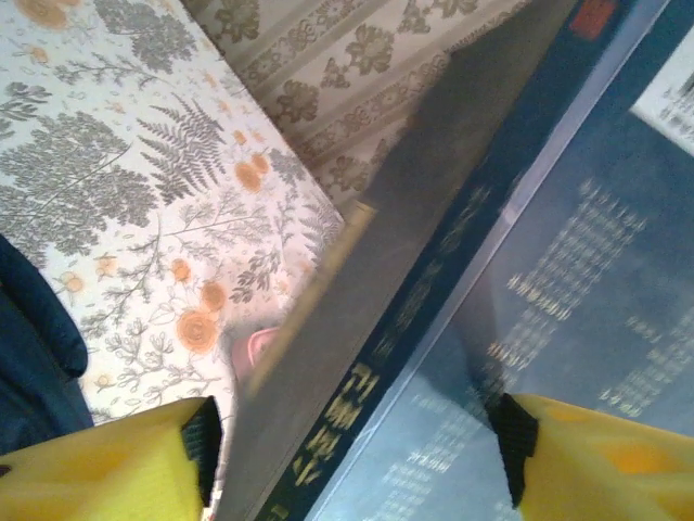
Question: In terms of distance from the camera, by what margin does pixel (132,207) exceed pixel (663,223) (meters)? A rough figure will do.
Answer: 0.27 m

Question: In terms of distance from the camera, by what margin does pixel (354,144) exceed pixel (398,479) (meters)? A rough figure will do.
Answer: 0.59 m

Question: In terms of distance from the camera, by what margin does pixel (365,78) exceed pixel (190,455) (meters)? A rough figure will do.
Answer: 0.54 m

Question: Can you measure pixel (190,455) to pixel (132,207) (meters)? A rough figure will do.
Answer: 0.33 m

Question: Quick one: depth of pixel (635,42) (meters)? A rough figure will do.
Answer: 0.07 m

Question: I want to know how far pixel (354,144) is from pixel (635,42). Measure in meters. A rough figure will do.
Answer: 0.63 m

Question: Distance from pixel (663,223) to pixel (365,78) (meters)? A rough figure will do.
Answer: 0.59 m

